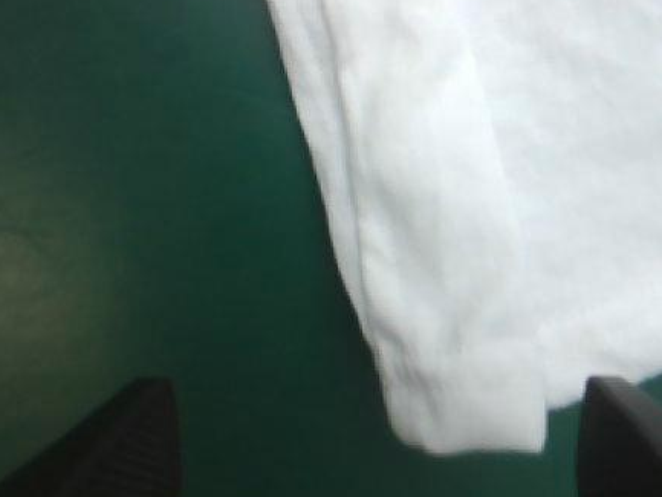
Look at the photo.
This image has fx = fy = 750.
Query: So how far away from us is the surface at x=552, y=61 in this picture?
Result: Roughly 154 millimeters.
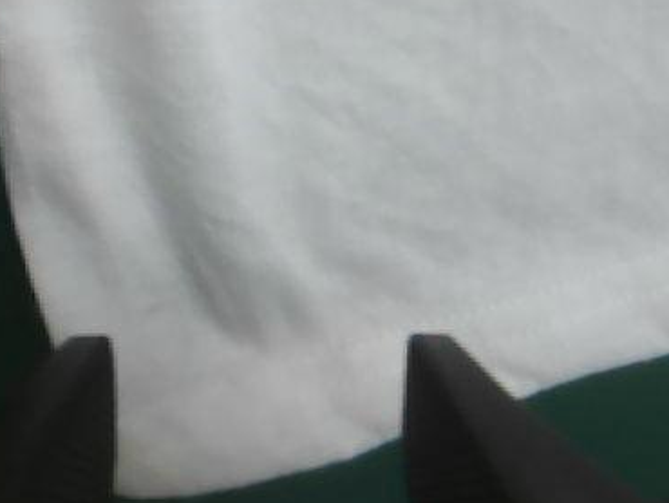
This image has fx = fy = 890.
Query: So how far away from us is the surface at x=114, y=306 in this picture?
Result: Roughly 152 millimeters.
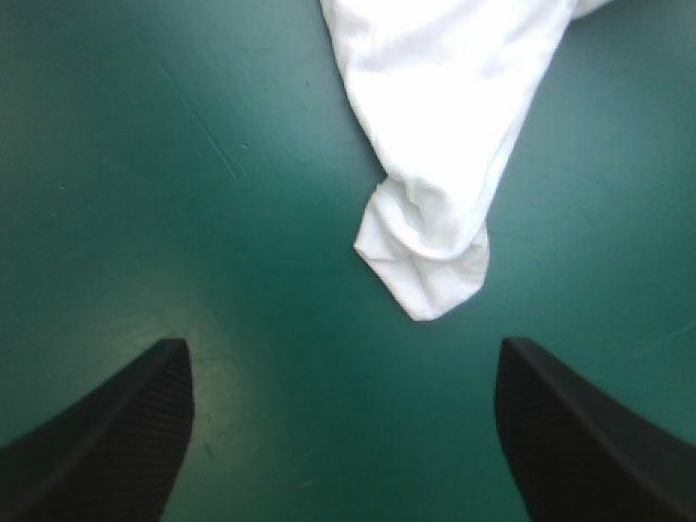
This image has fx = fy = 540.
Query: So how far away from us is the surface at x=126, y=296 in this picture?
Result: Roughly 259 millimeters.
